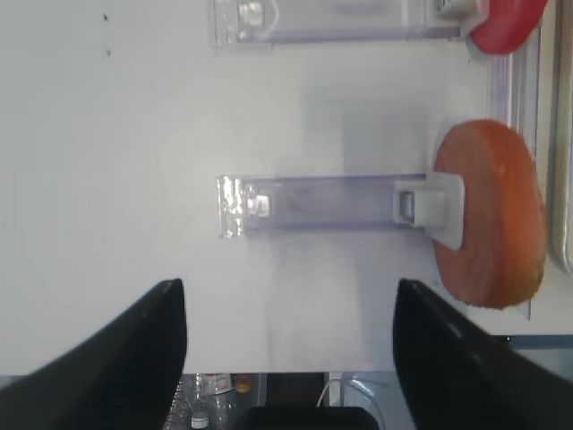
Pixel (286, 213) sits 273 millimetres from the camera.
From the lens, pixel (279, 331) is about 280 millimetres away.
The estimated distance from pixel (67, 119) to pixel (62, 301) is 114 millimetres.
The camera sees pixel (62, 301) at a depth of 280 millimetres.
